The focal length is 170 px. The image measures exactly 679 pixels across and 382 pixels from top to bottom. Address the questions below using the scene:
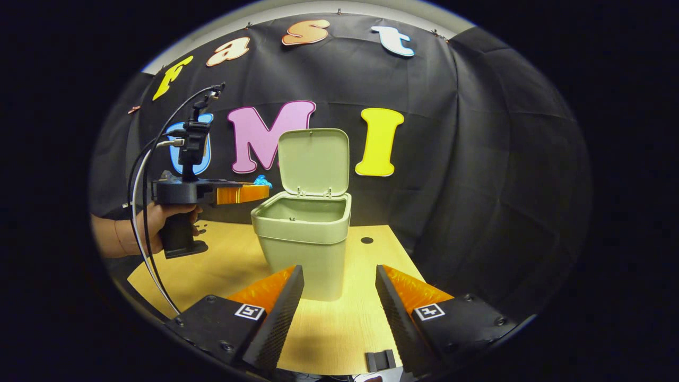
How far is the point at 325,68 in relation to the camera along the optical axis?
44.8cm

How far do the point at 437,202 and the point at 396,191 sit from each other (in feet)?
0.712

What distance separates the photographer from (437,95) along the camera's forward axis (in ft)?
1.581

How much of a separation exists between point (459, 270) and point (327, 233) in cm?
67.3

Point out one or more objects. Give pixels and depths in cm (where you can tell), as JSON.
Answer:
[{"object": "table", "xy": [223, 265], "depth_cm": 45.9}, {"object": "bin", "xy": [302, 244], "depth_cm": 30.4}, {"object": "lid", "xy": [314, 162], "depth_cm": 44.7}, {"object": "blue paper", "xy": [262, 182]}]

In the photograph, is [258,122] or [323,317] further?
[258,122]

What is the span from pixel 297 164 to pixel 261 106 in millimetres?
337

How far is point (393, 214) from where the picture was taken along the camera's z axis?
30.35 inches

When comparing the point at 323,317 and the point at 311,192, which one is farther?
the point at 311,192

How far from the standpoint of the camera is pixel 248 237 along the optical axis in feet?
2.189

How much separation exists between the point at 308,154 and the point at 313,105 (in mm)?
255

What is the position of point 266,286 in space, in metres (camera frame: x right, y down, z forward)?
(-0.054, 0.074, 0.098)

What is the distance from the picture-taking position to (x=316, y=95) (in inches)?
19.80

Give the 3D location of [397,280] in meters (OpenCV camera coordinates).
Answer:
(0.043, 0.073, 0.109)

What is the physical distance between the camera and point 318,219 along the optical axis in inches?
20.56

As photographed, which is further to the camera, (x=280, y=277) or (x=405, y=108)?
(x=405, y=108)

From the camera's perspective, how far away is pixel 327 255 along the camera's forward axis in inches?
12.15

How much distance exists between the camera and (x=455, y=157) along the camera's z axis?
56.9cm
